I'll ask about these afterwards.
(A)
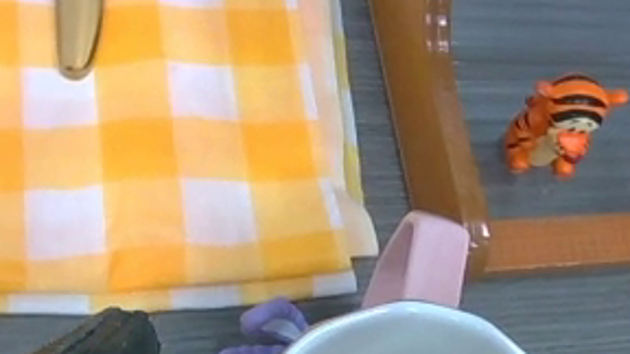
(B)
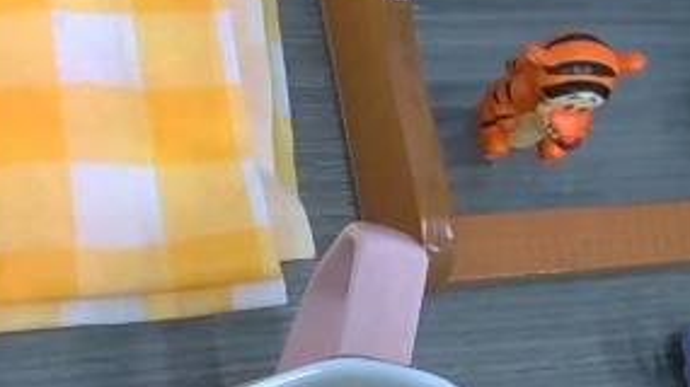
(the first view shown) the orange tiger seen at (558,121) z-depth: 12.0 inches
